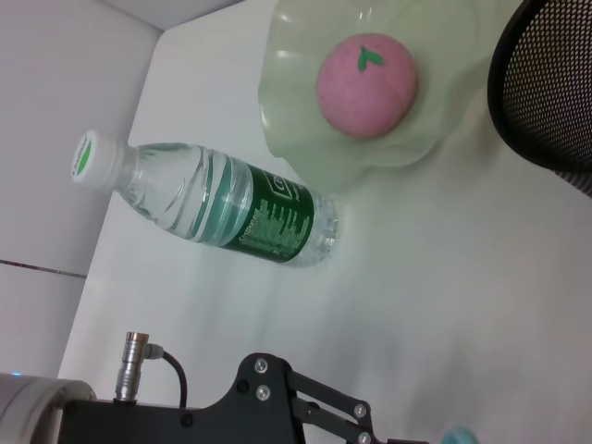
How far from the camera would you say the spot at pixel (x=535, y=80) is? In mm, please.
222
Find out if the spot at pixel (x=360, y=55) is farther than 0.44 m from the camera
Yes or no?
No
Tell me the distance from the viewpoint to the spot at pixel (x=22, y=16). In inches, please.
26.1
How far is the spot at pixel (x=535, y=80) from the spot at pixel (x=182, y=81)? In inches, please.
20.3
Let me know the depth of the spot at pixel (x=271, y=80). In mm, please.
418
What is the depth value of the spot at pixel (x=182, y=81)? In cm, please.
66.7
